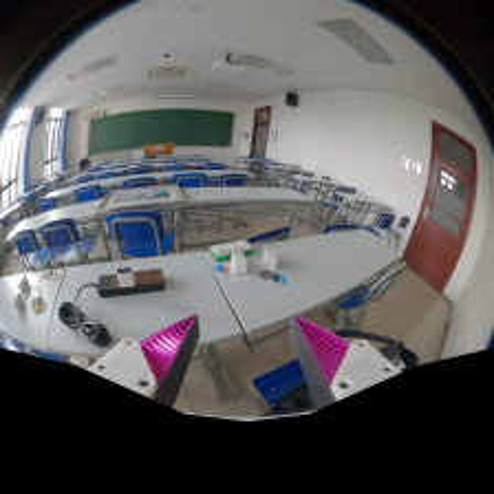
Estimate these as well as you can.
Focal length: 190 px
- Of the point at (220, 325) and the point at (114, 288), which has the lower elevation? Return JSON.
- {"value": "point at (220, 325)"}
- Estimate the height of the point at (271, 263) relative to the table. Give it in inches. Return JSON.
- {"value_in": 1.1}
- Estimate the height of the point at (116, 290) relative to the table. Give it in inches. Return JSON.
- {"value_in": 0.9}
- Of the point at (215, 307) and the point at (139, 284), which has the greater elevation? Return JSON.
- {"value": "point at (139, 284)"}
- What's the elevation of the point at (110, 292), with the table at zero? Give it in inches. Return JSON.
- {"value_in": 0.7}
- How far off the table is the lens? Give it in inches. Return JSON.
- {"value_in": 16.3}
